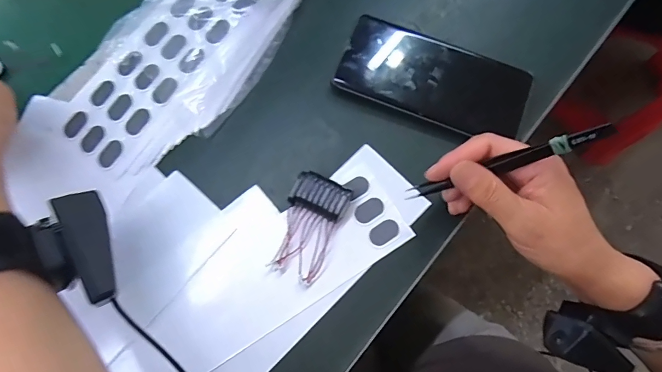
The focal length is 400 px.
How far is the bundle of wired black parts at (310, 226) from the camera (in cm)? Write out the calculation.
Edge pixels: (323, 176), (283, 270)
Real size ≈ 8.0 cm
Apparent size = √((323 − 283)² + (270 − 176)²) = 102 px
Distance = focal length × real size ÷ apparent size = 400 × 8.0 ÷ 102 = 31.4 cm
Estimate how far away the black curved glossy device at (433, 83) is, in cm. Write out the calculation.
Edge pixels: (344, 50), (523, 113)
Real size ≈ 16.1 cm
Apparent size = √((523 − 344)² + (113 − 50)²) = 190 px
Distance = focal length × real size ÷ apparent size = 400 × 16.1 ÷ 190 = 33.9 cm
